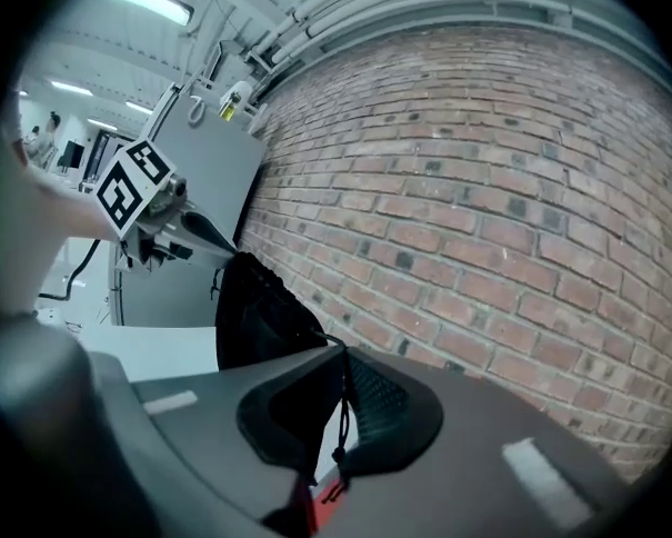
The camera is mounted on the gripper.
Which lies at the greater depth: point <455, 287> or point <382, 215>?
Point <382, 215>.
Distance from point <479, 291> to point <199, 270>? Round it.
Approx. 101 cm.
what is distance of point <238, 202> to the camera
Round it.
Approx. 72 cm.
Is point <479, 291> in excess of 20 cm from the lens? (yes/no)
Yes.
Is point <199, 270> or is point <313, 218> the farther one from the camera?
Point <199, 270>.
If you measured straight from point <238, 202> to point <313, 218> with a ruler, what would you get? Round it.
Approx. 47 cm.
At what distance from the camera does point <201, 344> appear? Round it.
Approx. 39 cm.
